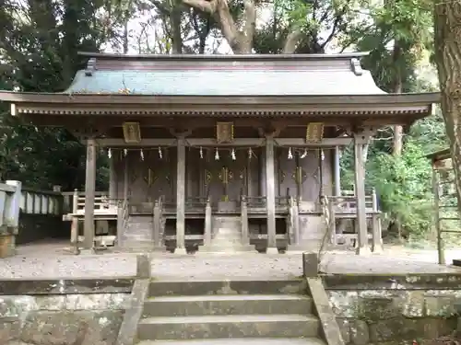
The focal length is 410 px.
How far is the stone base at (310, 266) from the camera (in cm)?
557.0
